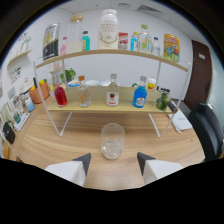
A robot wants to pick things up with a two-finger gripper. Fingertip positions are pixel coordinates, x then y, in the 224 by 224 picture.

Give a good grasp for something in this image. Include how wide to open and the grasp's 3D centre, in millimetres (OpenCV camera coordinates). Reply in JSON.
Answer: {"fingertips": [[98, 136], [127, 138]], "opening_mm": 83, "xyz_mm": [2, 72, 242]}

